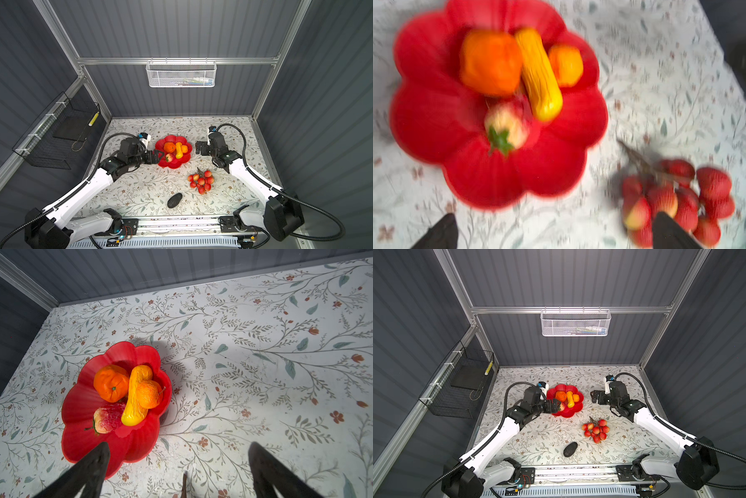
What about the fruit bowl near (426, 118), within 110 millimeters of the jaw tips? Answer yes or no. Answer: no
